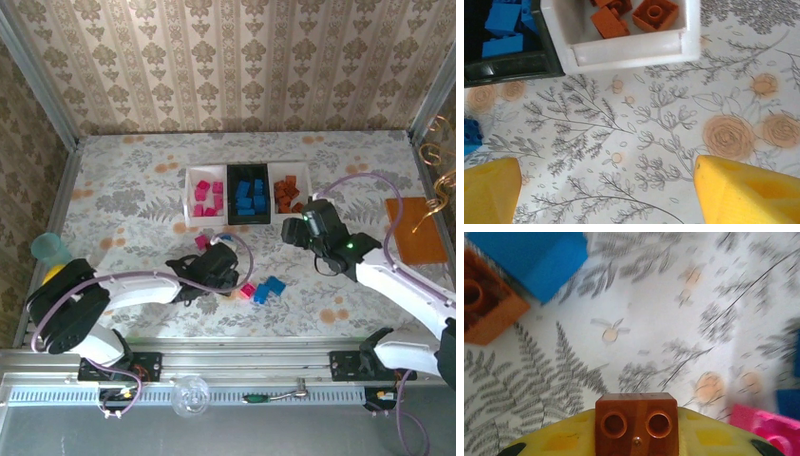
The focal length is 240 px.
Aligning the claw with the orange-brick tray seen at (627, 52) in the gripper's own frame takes 20 mm to the right and 3 mm up.
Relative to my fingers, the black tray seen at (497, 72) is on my left.
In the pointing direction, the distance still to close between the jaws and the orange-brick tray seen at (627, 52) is 126 mm.
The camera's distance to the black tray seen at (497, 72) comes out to 240 mm.
